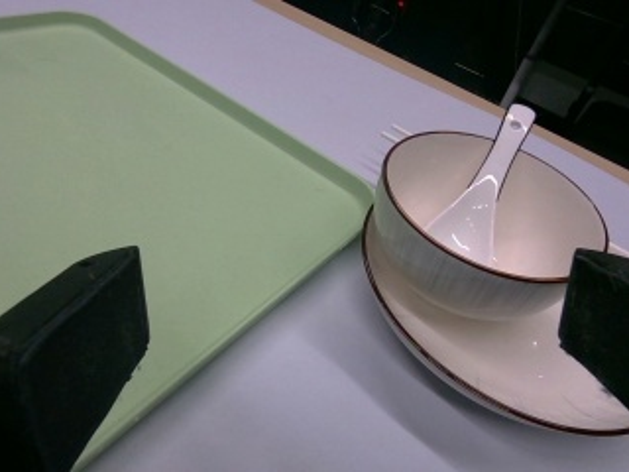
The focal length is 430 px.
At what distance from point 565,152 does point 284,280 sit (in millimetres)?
345

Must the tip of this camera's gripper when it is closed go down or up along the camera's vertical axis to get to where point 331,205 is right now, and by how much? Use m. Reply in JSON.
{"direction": "up", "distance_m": 0.027}

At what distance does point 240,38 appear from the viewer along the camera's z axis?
0.480m

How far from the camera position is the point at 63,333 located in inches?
2.40

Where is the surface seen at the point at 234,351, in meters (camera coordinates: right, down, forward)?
(-0.038, 0.056, 0.207)

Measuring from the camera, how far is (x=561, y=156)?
16.59 inches

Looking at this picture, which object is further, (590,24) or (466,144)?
(590,24)

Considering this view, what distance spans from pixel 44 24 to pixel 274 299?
1.242ft

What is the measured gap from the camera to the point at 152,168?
28.7cm

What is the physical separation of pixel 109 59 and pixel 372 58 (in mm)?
311

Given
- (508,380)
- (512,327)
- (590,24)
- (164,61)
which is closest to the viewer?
(508,380)

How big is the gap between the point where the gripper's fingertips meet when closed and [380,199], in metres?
0.105

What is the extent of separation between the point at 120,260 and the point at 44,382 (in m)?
0.027

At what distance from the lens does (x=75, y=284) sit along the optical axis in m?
0.071

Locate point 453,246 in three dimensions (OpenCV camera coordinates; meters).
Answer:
(0.078, 0.006, 0.241)

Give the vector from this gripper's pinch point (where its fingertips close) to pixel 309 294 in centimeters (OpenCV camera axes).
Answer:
(-1.2, 2.6, 12.7)

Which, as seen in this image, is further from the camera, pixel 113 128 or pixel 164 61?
pixel 164 61

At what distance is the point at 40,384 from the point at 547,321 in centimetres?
26.2

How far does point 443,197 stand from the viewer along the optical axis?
0.259 metres

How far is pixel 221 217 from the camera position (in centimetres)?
26.6

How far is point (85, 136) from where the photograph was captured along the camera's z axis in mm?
298

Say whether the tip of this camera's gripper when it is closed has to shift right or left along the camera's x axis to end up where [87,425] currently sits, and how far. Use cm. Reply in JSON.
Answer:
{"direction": "left", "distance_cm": 4.5}

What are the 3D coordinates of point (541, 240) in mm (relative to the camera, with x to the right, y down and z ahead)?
(129, 3, 242)

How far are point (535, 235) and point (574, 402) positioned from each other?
91 millimetres

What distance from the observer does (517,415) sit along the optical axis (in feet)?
0.571

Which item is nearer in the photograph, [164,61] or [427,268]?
[427,268]

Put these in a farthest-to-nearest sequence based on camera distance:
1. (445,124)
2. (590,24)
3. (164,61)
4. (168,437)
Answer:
(590,24), (445,124), (164,61), (168,437)
